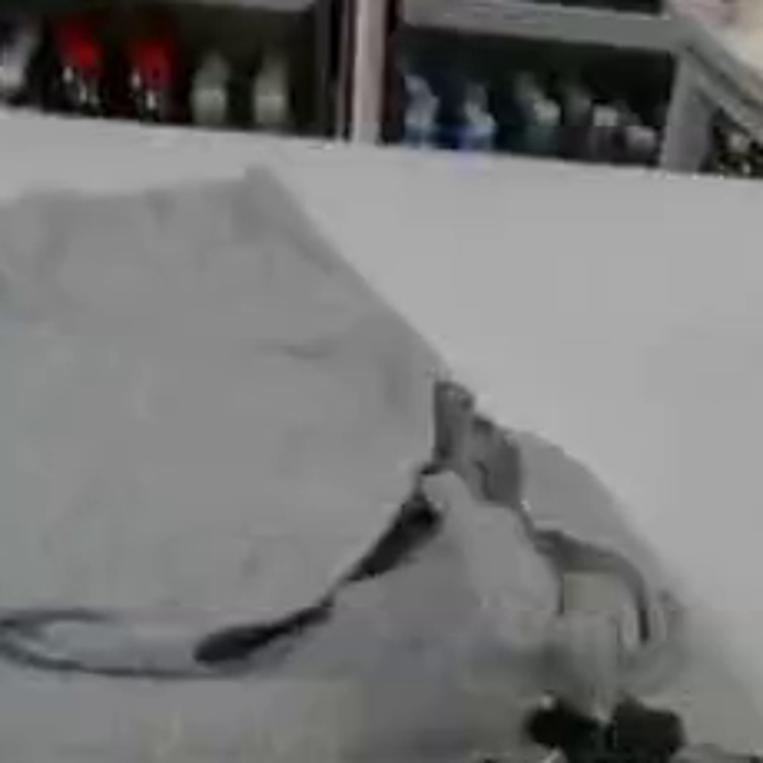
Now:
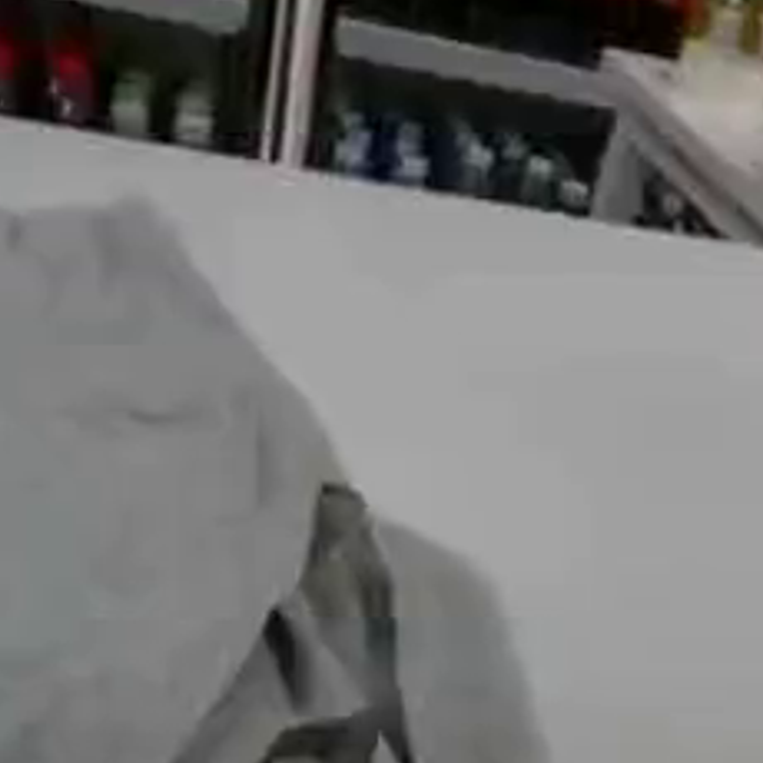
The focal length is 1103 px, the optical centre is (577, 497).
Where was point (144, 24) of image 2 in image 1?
[216, 12]
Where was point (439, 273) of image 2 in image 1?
[527, 237]
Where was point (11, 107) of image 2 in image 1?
[99, 106]
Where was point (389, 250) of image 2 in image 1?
[479, 218]
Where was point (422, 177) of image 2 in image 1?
[491, 138]
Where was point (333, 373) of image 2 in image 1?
[441, 338]
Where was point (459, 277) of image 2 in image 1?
[545, 238]
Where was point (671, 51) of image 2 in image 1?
out of view
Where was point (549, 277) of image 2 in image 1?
[629, 232]
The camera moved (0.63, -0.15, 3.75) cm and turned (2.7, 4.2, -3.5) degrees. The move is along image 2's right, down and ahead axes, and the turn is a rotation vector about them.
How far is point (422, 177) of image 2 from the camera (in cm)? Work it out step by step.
In image 1: (491, 138)
Lens distortion: small
Without the rotation = (491, 138) rotated by (-2.7, -4.2, 3.5) degrees = (431, 185)
Parallax in x = 431 − 422 = 9 px, too small to triangulate
Depth by eye ≈ 139.7 cm
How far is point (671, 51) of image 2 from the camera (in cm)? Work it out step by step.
In image 1: out of view, so can't triangulate
Depth by eye ≈ 140.4 cm
